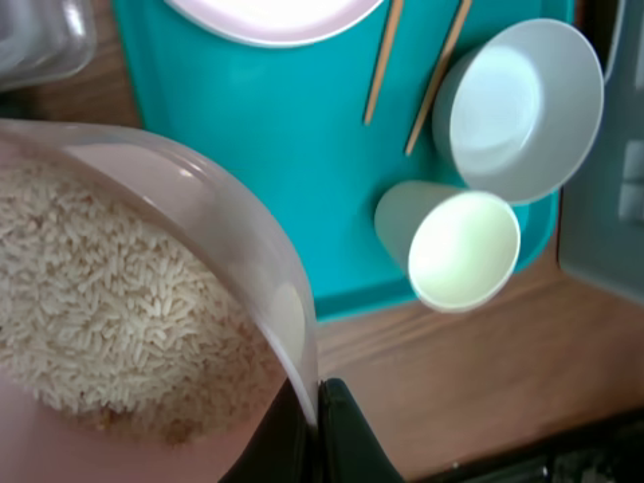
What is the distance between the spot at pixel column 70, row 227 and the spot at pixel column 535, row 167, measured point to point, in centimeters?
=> Roughly 32.2 cm.
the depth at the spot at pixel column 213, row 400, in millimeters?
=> Roughly 125 mm.
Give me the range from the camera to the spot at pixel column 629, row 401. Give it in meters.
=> Roughly 0.509 m.
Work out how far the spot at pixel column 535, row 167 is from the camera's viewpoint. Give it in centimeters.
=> Roughly 33.3 cm.
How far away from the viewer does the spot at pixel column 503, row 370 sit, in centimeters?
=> Roughly 43.8 cm.
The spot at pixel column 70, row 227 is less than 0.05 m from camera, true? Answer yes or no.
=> No.
